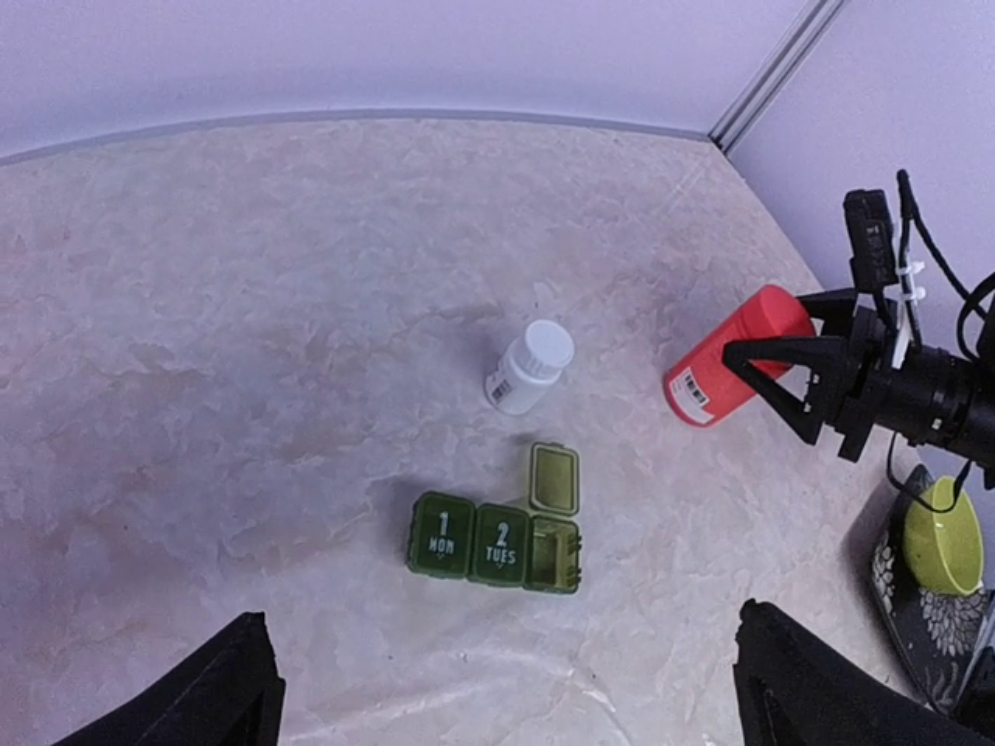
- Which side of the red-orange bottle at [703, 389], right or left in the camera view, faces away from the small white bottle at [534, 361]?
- right
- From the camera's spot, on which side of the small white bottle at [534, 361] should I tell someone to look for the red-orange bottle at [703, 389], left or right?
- right
